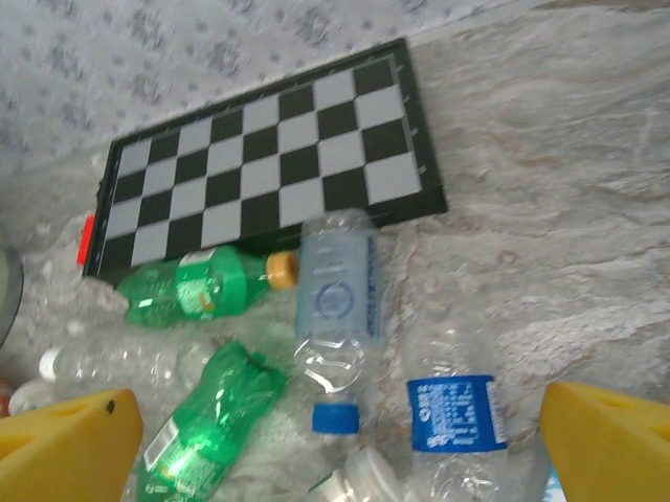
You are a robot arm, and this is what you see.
is the blue cap @ 335,419 within 100 millimetres of the gripper fingertips, measured straight-line?
[A] No [B] Yes
[A]
Would the fingertips overshoot the level of the orange cap @ 283,270 were the gripper moved 500 millimetres forward along its axis?
[A] Yes [B] No
[A]
Which sideways direction should the gripper take to line up with the orange cap @ 283,270?
[A] right [B] left
[B]
